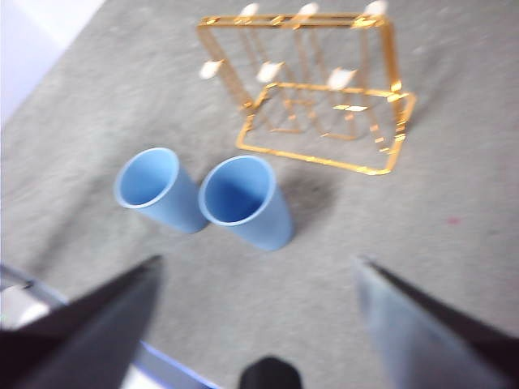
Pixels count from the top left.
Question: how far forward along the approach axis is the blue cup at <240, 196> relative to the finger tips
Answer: Around 296 mm to go.

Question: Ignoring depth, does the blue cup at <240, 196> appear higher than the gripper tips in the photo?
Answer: Yes.

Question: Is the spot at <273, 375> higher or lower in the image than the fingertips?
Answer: The spot at <273, 375> is lower in the image.

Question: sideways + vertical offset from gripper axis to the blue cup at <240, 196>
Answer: It's 30 mm left and 91 mm down in the gripper's frame.

